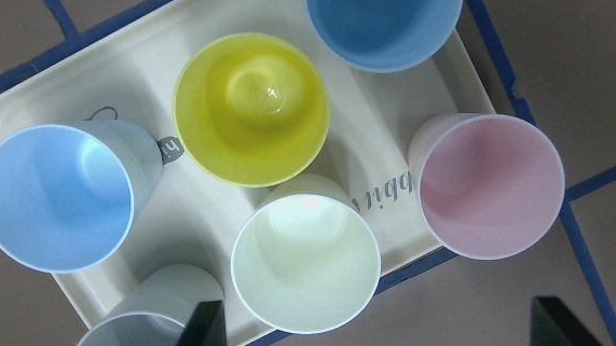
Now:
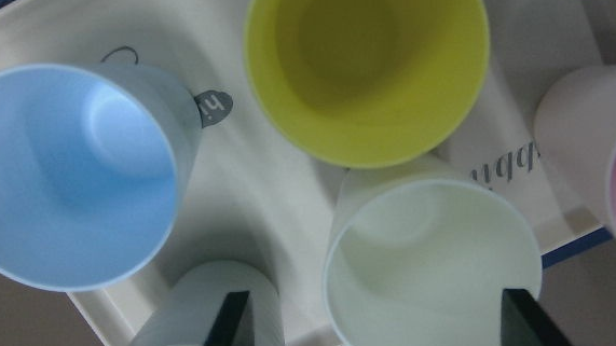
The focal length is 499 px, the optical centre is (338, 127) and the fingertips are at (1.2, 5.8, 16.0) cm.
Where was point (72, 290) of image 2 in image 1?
[56, 272]
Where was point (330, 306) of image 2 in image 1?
[237, 283]
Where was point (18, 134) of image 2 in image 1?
[30, 171]
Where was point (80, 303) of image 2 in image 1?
[63, 284]
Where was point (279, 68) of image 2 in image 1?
[209, 122]
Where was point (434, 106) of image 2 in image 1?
[308, 145]
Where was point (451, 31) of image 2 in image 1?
[316, 97]
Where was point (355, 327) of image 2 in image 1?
[260, 301]
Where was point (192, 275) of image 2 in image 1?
[156, 275]
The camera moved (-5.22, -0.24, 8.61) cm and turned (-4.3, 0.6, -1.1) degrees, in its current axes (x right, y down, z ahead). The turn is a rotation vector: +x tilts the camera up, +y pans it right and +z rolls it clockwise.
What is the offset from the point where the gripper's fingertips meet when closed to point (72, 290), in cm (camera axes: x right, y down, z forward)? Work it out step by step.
In image 1: (56, 272)
Lens distortion: small
With the camera's turn undone = (56, 272) rotated by (4.3, -0.6, 1.1) degrees = (52, 228)
Parallax in y = 228 - 290 = -62 px
Pixels from centre = 228 - 127 = 101 px
Depth = (focal length * move down - pixels from centre * move ahead) / parallax = (499 * (-0.24) - 101 * 8.61) / (-62) = (-119.76 - 869.61) / (-62) = -989.37 / (-62) = 16.0 cm
Right of the camera = (x - centre x) * depth / focal length = (72 - 338) * 16.0 / 499 = -8.5 cm
Down from the camera = (y - centre y) * depth / focal length = (290 - 127) * 16.0 / 499 = 5.2 cm
From the fingertips = (right, down, depth) - fingertips = (-8.5, 5.2, 16.0) - (1.2, 5.8, 16.0) = (-9.7, -0.6, 0.0) cm
Would the fingertips close on that exact spot? no
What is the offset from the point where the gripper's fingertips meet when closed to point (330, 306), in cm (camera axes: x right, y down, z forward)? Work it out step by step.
In image 1: (237, 283)
Lens distortion: small
With the camera's turn undone = (237, 283) rotated by (4.3, -0.6, 1.1) degrees = (231, 241)
Parallax in x = 231 - 330 = -99 px
Pixels from centre = 231 - 338 = -107 px
Depth = (focal length * move right - pixels from centre * move ahead) / parallax = (499 * (-5.22) - (-107) * 8.61) / (-99) = (-2604.78 - (-921.27)) / (-99) = -1683.51 / (-99) = 17.0 cm
Right of the camera = (x - centre x) * depth / focal length = (330 - 338) * 17.0 / 499 = -0.3 cm
Down from the camera = (y - centre y) * depth / focal length = (306 - 127) * 17.0 / 499 = 6.1 cm
From the fingertips = (right, down, depth) - fingertips = (-0.3, 6.1, 17.0) - (1.2, 5.8, 16.0) = (-1.5, 0.3, 1.0) cm
Would the fingertips close on that exact spot? maybe
